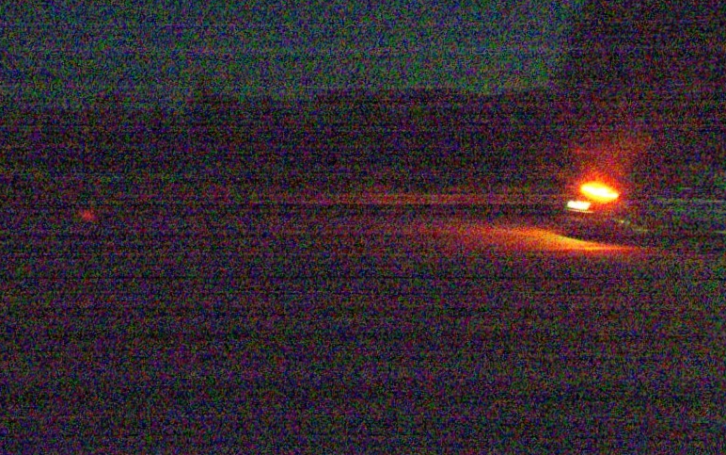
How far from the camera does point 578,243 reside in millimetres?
20394

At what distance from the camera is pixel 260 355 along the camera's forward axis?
7.88 metres

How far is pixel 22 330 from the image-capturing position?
29.5 feet

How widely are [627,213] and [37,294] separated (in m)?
13.6

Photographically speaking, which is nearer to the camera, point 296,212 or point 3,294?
point 3,294

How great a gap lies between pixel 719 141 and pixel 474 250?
4232 centimetres

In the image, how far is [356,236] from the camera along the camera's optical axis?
21001 millimetres

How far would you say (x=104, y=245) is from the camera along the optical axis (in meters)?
18.6

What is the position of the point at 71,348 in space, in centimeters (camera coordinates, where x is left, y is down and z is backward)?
(265, 105, -818)

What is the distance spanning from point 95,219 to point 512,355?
18415 millimetres

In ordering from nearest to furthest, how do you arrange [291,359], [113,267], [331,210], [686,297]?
[291,359] < [686,297] < [113,267] < [331,210]

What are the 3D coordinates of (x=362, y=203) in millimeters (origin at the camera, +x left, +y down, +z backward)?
(72, -689, -27168)

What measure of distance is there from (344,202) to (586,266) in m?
12.0

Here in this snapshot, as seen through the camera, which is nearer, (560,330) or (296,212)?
(560,330)

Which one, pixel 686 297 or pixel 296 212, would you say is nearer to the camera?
pixel 686 297

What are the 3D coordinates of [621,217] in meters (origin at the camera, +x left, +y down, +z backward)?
(-5.66, -0.24, -21.21)

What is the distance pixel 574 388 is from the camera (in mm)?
7075

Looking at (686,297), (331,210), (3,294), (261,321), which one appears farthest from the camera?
(331,210)

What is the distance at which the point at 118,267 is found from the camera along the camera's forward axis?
1435 cm

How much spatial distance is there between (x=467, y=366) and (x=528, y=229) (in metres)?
16.3

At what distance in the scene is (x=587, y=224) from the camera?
69.3 ft

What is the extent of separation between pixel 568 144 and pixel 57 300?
7120cm

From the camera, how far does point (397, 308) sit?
1127 cm
